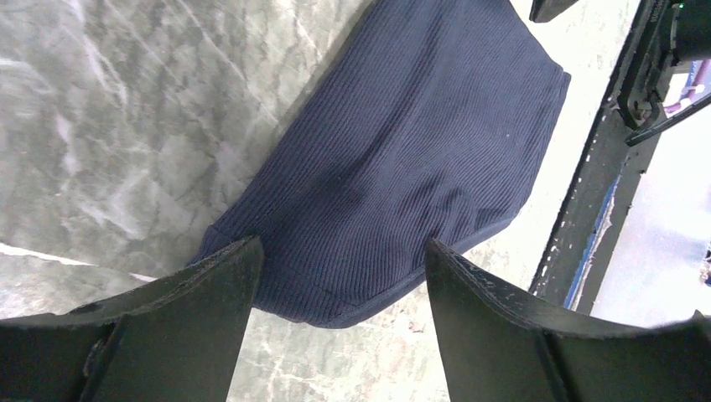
Query: Relative to the TCP, is the navy cloth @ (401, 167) off to the right? Format: JSON
Result: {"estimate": true}
Query: Need depth of the navy cloth from the camera. (Unit: cm) No need to be exact. Format: JSON
Result: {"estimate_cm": 19}
